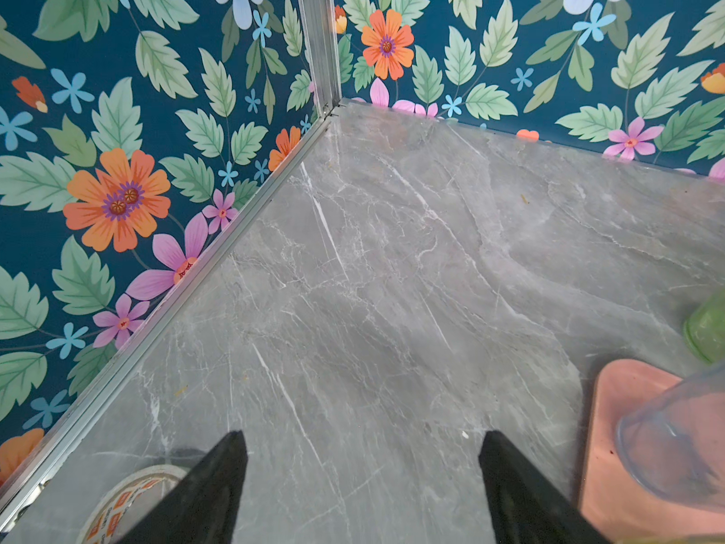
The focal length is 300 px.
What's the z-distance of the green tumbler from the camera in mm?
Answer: 258 mm.
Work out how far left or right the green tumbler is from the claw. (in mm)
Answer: Right 299 mm.
